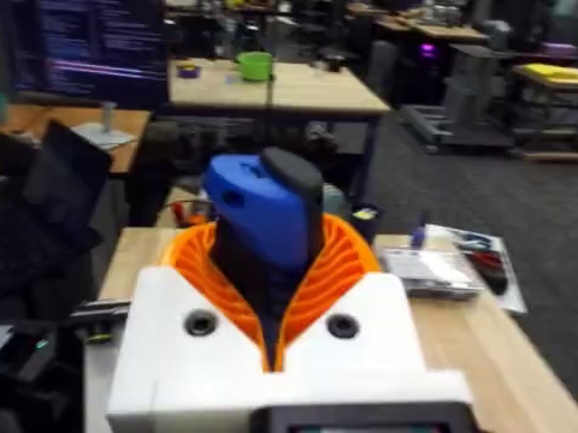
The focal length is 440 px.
(1) i need the depth for the surface at (481, 292)
Solution: ~99 centimetres.
(2) So which is further, the surface at (560, 140) or the surface at (471, 272)?
Solution: The surface at (560, 140).
(3) Give me the depth of the surface at (554, 356).
Solution: ~212 centimetres.
